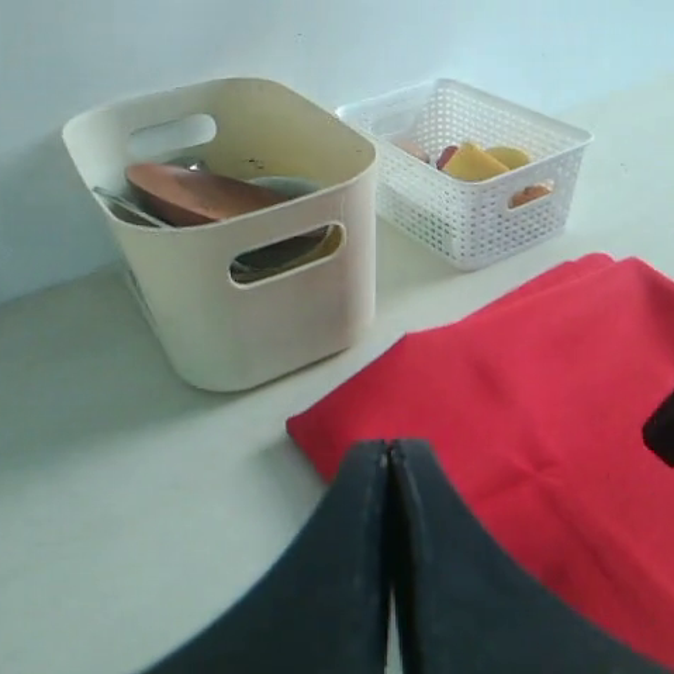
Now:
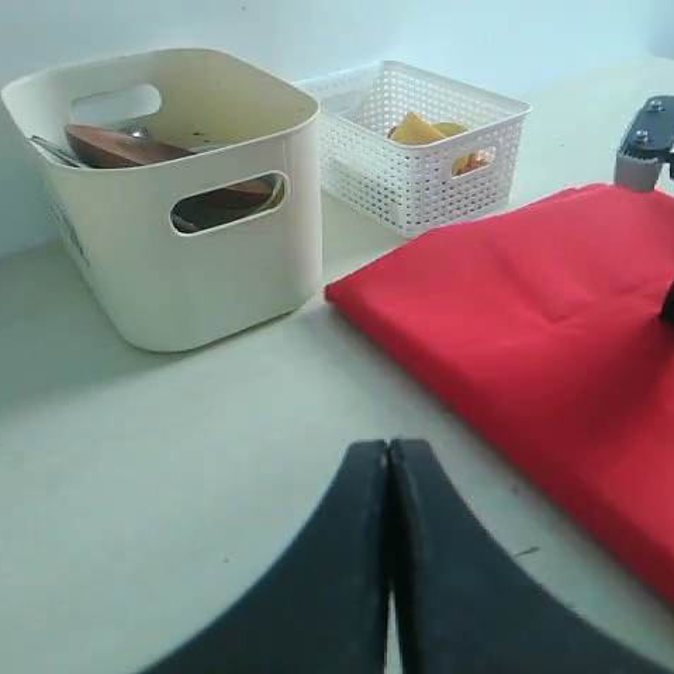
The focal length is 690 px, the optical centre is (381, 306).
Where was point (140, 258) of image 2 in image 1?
[197, 309]
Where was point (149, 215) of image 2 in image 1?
[207, 271]
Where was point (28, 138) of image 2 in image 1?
[90, 188]
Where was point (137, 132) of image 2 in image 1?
[194, 165]
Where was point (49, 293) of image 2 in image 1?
[109, 326]
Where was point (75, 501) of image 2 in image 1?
[134, 556]
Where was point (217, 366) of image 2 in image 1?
[271, 411]
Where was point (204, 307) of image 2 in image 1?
[259, 353]
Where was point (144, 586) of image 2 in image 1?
hidden
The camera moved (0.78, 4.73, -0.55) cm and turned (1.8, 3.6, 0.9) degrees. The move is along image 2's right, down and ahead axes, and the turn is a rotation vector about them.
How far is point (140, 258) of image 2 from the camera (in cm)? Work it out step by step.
Match in image 1: (197, 309)
Lens distortion: small
With the camera's turn undone = (197, 309) rotated by (-1.8, -3.6, -0.9) degrees = (150, 334)
Disparity in y = 334 − 258 = 76 px
Pixels from centre = 334 − 306 = 28 px
Depth = (focal length × move down − pixels from centre × move ahead) ÷ disparity = (690 × 4.73 − 28 × (-0.55)) ÷ 76 = (3263.7 − (-15.4)) ÷ 76 = 3279.1 ÷ 76 = 43.1 cm
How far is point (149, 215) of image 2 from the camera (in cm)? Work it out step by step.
Match in image 1: (207, 271)
Lens distortion: small
With the camera's turn undone = (207, 271) rotated by (-1.8, -3.6, -0.9) degrees = (160, 295)
Disparity in y = 295 − 215 = 80 px
Pixels from centre = 295 − 306 = -11 px
Depth = (focal length × move down − pixels from centre × move ahead) ÷ disparity = (690 × 4.73 − (-11) × (-0.55)) ÷ 80 = (3263.7 − 6.05) ÷ 80 = 3257.65 ÷ 80 = 40.7 cm
